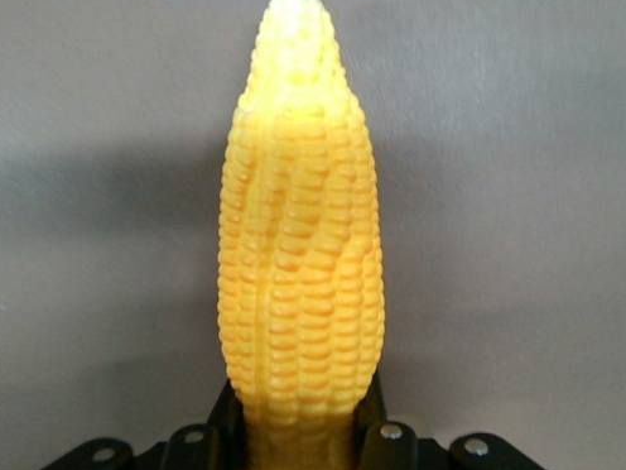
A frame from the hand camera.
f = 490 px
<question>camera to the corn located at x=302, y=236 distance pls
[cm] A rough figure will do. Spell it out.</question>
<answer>Twelve centimetres.</answer>
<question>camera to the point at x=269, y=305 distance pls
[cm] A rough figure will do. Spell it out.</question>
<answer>Twelve centimetres.</answer>
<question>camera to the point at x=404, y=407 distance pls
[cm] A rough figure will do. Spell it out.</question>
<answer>Seventeen centimetres.</answer>
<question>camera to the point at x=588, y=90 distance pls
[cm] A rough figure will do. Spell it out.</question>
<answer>Fifteen centimetres.</answer>
